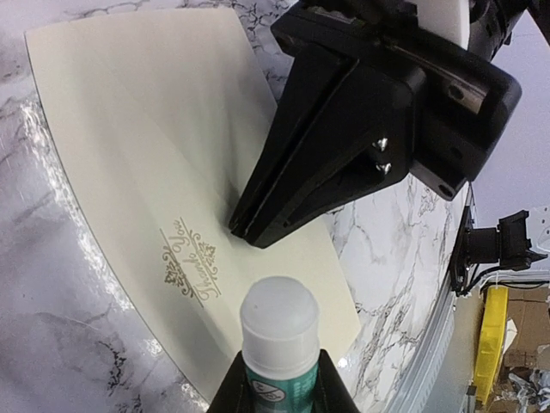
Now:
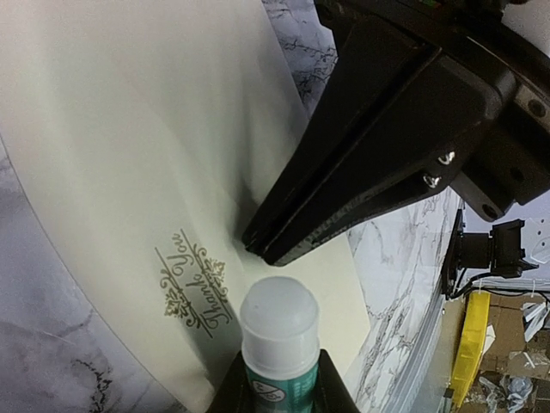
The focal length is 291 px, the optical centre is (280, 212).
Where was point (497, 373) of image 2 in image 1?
[526, 369]
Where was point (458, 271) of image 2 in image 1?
[468, 267]
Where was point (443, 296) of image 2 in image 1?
[453, 293]
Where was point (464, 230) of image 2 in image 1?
[473, 226]
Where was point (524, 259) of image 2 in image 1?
[531, 249]
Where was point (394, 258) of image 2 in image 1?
[386, 258]
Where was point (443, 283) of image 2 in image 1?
[452, 280]
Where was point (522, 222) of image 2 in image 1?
[527, 213]
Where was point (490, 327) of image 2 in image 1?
[510, 321]
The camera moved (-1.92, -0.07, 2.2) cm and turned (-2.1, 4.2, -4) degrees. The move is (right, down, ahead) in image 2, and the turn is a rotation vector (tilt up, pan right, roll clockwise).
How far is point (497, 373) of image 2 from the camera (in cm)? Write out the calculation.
In image 1: (526, 369)
Lens distortion: too large to triangulate
Depth by eye ~ 200.7 cm
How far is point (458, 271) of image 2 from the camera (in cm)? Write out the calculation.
In image 1: (468, 267)
Lens distortion: too large to triangulate
Depth by eye ~ 41.4 cm
